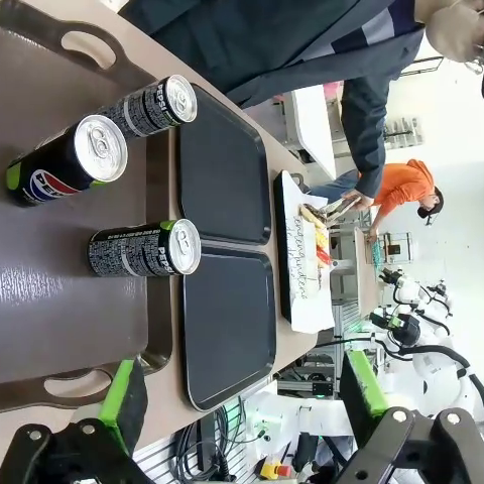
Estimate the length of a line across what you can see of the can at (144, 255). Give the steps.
Real span: about 4.9 cm
Edge pixels: (142, 225), (146, 276)
Apparent span = sqrt((146 - 142)^2 + (276 - 225)^2) = 51 px
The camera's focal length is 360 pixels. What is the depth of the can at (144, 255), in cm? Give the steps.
Depth = focal length * real span / apparent span = 360 * 4.9 / 51 = 34.6 cm
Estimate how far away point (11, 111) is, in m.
0.282
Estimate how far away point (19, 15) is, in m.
0.260
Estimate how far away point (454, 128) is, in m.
2.594
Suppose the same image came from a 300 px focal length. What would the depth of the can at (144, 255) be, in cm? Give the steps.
Depth = focal length * real span / apparent span = 300 * 4.9 / 51 = 28.8 cm
